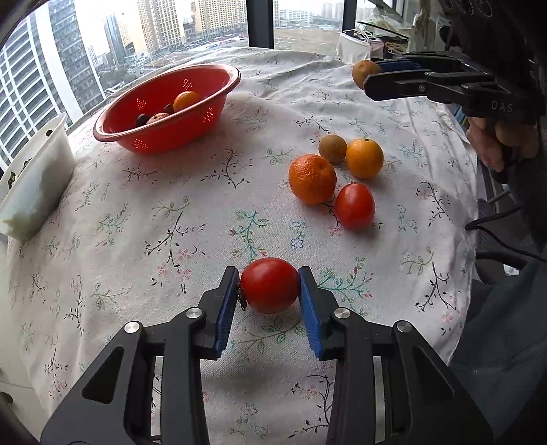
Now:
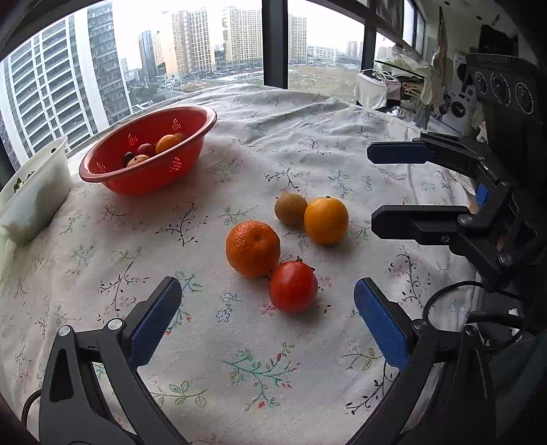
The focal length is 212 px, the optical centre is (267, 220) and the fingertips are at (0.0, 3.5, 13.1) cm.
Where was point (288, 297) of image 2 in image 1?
[357, 214]
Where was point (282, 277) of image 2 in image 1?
[347, 198]
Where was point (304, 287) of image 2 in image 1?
[367, 204]
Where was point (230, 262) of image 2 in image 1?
[295, 192]
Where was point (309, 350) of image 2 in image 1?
[377, 261]
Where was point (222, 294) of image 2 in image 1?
[290, 224]
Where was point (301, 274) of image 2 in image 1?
[363, 194]
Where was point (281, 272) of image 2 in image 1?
[345, 195]
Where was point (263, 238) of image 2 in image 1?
[325, 167]
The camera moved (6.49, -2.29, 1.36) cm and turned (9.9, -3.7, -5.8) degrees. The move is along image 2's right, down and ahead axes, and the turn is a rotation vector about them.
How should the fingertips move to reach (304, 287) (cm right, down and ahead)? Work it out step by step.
Same point in image 1: (367, 204)
Lens distortion: too large to triangulate
Depth: about 13.3 cm
Right of the camera: about 2.5 cm
Down from the camera: about 4.4 cm
From the fingertips = (right, down, depth) - fingertips = (2.5, 4.4, 13.3) - (0.0, 3.5, 13.1) = (2.5, 0.9, 0.2) cm
Between the fingers? maybe
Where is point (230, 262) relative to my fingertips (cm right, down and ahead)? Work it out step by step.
Same point in image 1: (295, 192)
Lens distortion: small
Corrected for the turn = (295, 192) rotated by (-9.9, 3.7, 5.8) degrees = (310, 232)
Parallax in x = 310 - 230 = 80 px
Pixels from centre = 310 - 267 = 43 px
Depth = (focal length * move right - pixels from centre * move ahead) / parallax = (212 * 6.49 - 43 * 1.36) / 80 = (1375.88 - 58.48) / 80 = 1317.4 / 80 = 16.5 cm
Right of the camera = (x - centre x) * depth / focal length = (230 - 267) * 16.5 / 212 = -2.9 cm
Down from the camera = (y - centre y) * depth / focal length = (262 - 220) * 16.5 / 212 = 3.3 cm
From the fingertips = (right, down, depth) - fingertips = (-2.9, 3.3, 16.5) - (0.0, 3.5, 13.1) = (-2.9, -0.2, 3.4) cm
Between the fingers? no
